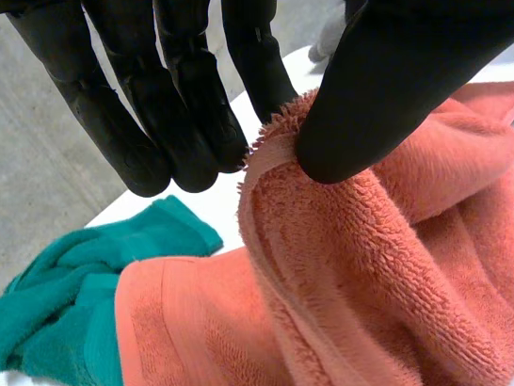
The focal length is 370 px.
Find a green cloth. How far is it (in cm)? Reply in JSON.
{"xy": [74, 300], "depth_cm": 37.3}
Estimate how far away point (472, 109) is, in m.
0.364
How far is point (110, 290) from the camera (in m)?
0.348
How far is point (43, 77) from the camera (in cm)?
58.3
